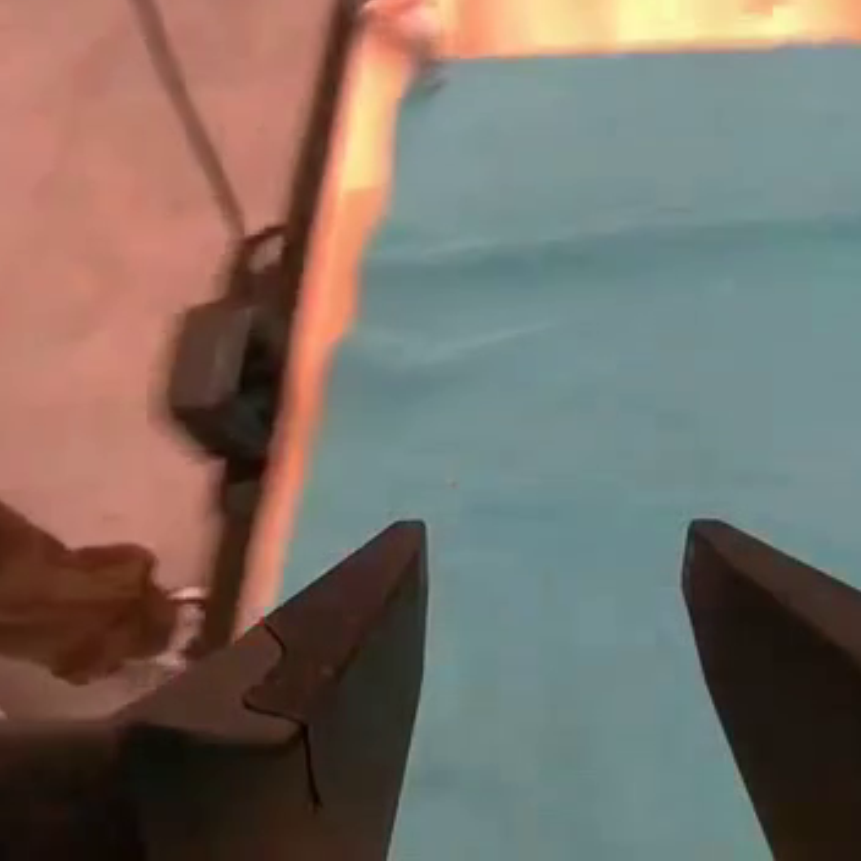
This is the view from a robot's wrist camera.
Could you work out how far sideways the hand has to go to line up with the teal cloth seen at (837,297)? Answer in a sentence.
The left/right gap between the gripper fingers and the teal cloth measures 12.8 cm to the right.
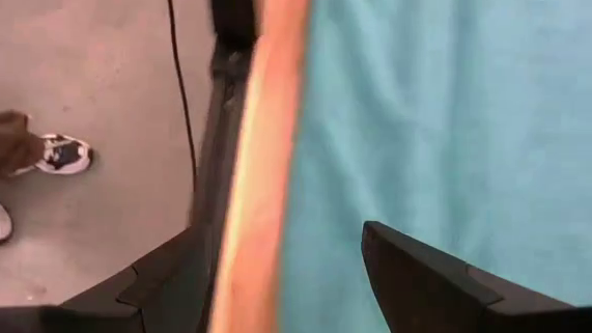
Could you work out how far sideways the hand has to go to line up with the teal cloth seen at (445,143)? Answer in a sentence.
The left/right gap between the gripper fingers and the teal cloth measures 9.8 cm to the right.
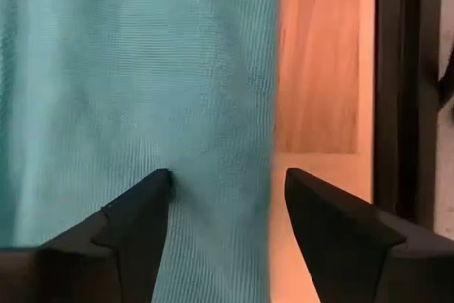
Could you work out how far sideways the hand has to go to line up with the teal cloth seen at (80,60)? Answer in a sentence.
The left/right gap between the gripper fingers and the teal cloth measures 5.8 cm to the left.
